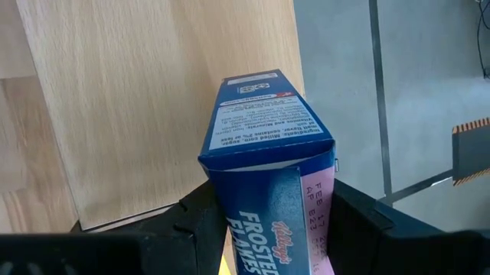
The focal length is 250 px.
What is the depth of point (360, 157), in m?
1.642
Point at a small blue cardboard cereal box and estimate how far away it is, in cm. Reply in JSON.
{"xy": [268, 156], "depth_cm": 7.5}
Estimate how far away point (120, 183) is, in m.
0.175
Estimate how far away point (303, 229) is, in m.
0.081
